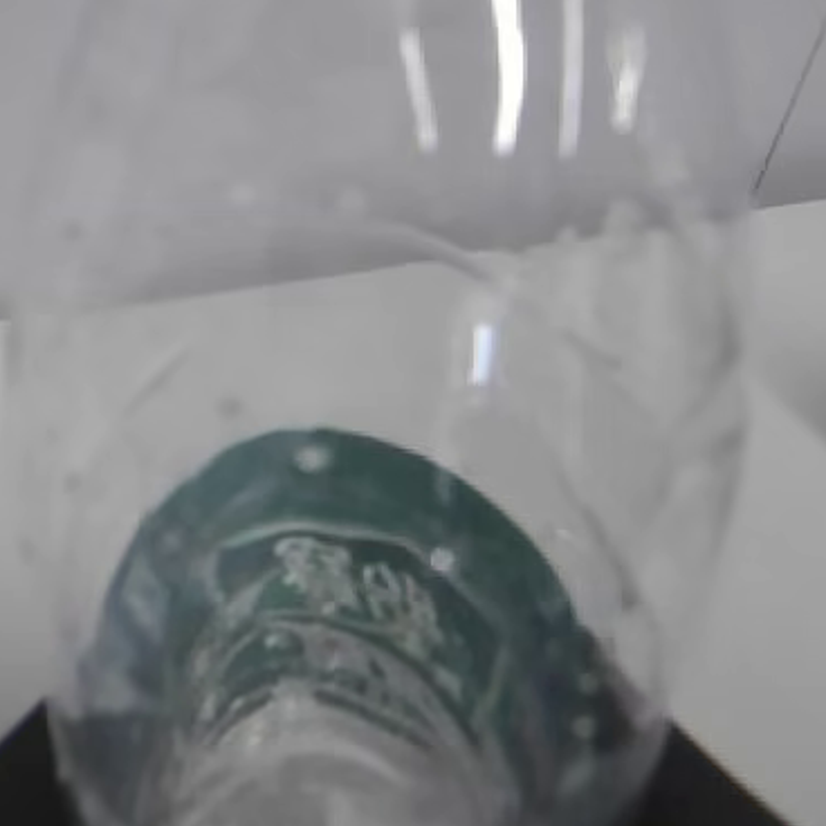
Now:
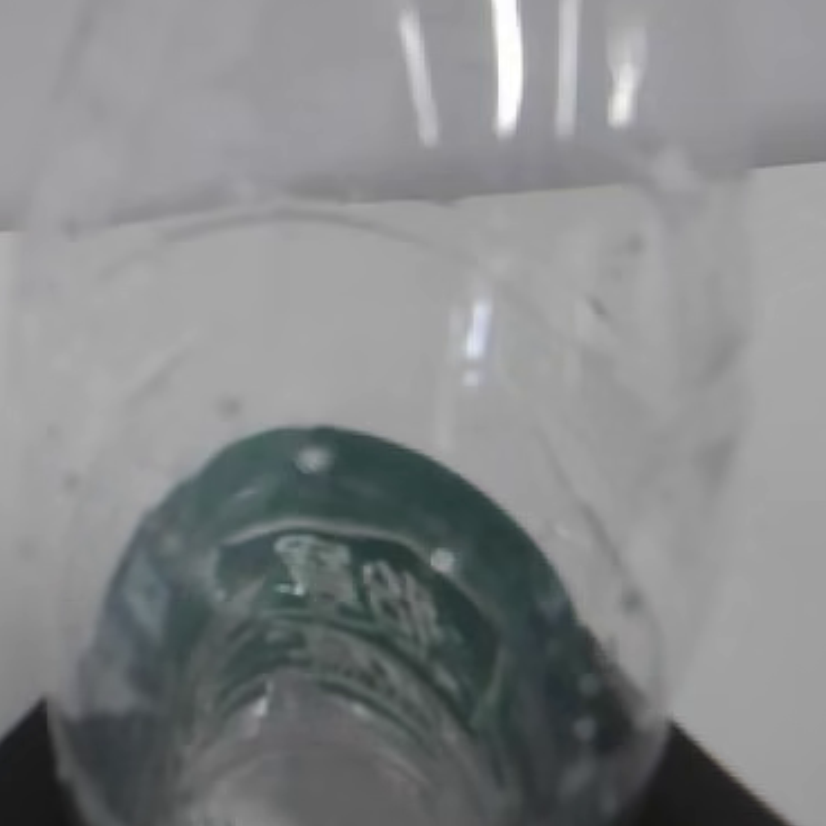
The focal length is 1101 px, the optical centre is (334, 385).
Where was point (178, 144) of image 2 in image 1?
[118, 231]
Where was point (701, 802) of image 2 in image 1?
on the gripper
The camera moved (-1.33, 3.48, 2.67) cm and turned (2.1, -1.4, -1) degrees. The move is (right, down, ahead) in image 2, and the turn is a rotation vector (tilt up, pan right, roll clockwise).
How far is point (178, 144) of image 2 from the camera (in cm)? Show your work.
Same point in image 1: (118, 231)
Lens distortion: small
Corrected for the turn = (118, 231) rotated by (-2.1, 1.4, 1) degrees = (149, 269)
Shift in y = 269 - 144 = 125 px
Pixels from centre = 269 - 385 = -116 px
Depth = (focal length × move down - pixels from centre × move ahead) / shift = (1101 × 3.48 - (-116) × 2.67) / 125 = (3831.48 - (-309.72)) / 125 = 4141.2 / 125 = 33.1 cm
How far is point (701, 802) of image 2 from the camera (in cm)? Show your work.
Same point in image 1: it moves with the camera, so can't triangulate
Depth ≈ 8.5 cm
